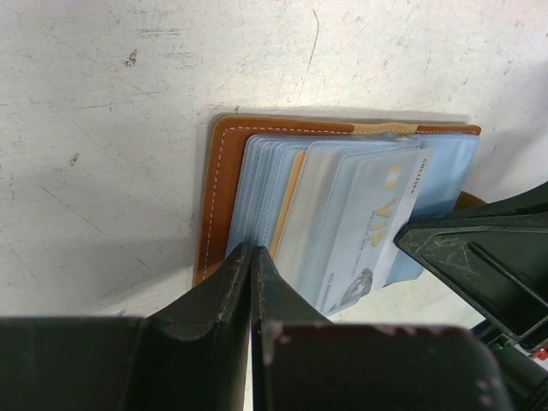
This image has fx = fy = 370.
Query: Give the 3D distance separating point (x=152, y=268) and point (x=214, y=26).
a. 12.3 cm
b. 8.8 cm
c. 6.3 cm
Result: b.
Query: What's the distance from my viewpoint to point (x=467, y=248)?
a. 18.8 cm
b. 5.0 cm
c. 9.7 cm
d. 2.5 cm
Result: a.
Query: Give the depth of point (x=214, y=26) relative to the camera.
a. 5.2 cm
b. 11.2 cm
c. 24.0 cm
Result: b.
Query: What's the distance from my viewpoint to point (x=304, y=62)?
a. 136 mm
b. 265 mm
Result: a.
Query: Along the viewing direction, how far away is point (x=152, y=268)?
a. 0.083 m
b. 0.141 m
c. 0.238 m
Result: b.
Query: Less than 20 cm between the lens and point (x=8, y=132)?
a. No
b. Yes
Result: b.
